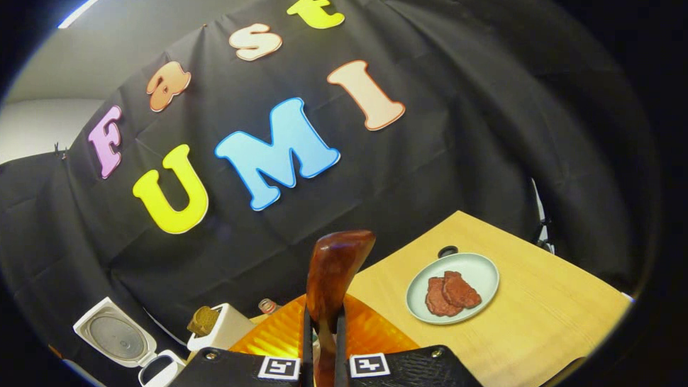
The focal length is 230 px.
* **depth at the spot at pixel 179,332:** 691 mm
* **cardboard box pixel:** no cardboard box visible
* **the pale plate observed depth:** 386 mm
